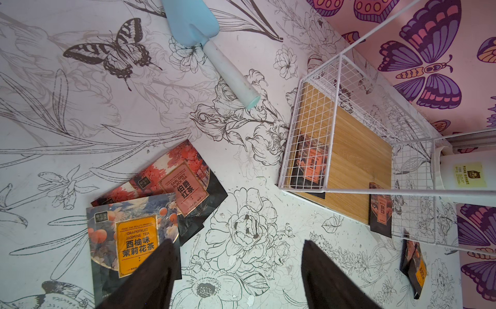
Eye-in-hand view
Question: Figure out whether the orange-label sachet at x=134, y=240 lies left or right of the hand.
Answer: Left.

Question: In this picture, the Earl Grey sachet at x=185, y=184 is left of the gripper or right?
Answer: Left.

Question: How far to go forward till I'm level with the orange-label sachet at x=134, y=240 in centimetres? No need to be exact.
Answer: About 6 cm.

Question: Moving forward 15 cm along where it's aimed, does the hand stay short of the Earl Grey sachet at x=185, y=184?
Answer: No.

